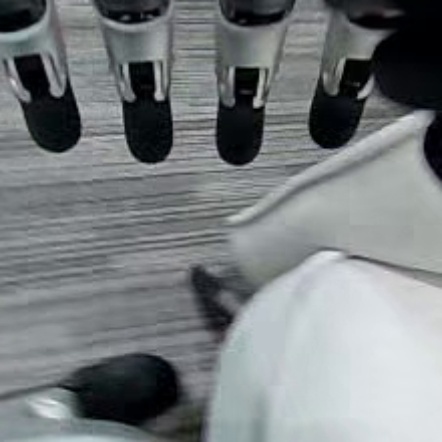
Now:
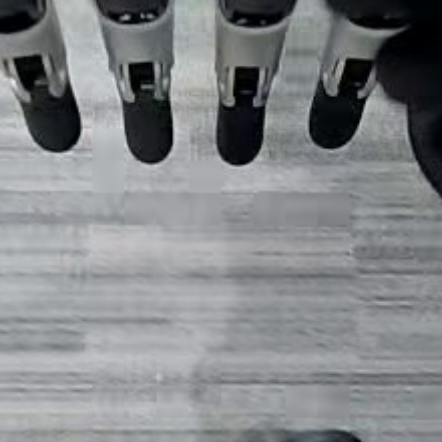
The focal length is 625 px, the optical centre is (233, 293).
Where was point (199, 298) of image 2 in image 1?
hidden
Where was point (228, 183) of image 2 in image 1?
out of view
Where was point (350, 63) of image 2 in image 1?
on the gripper
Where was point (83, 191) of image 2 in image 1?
out of view
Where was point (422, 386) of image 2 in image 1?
hidden
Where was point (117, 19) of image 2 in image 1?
on the gripper
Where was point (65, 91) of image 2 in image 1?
on the gripper
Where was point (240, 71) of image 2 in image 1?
on the gripper
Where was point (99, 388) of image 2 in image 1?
out of view
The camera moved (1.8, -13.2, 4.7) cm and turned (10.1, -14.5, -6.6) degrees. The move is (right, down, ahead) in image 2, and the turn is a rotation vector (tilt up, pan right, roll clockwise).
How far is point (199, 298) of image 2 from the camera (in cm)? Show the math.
Same point in image 1: hidden, so can't triangulate
Depth by eye: about 59.2 cm
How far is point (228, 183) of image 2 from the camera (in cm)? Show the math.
Same point in image 1: out of view, so can't triangulate
Depth by eye: about 61.3 cm
